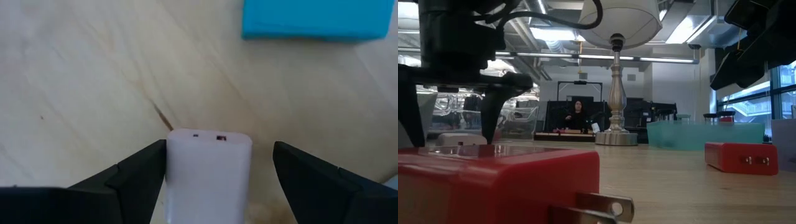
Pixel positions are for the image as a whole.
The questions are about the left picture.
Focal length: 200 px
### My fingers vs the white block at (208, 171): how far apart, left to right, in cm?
0.6 cm left

